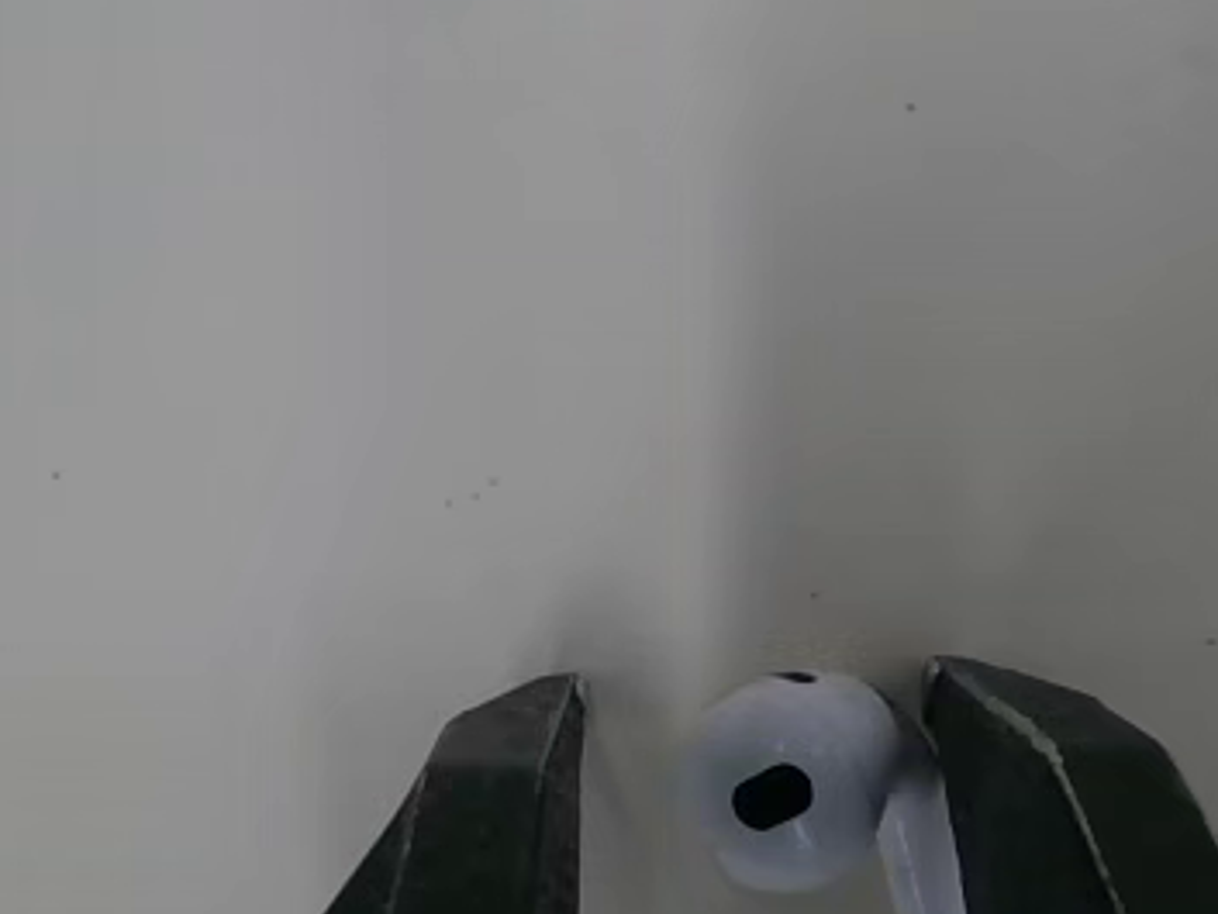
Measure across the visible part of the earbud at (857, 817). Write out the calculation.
Physical size ~ 1.4 cm
Endpoints: (816, 889), (911, 725)
Size in the image = sqrt((911 - 816)**2 + (889 - 725)**2) = 190 px
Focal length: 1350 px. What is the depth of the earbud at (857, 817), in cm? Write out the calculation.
Depth = focal length * physical size / size in the image = 1350 * 1.4 / 190 = 9.9 cm
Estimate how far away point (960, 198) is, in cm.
9.1
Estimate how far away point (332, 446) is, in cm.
10.0
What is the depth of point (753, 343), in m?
0.095
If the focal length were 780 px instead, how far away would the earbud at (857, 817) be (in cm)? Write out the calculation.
Depth = focal length * physical size / size in the image = 780 * 1.4 / 190 = 5.7 cm
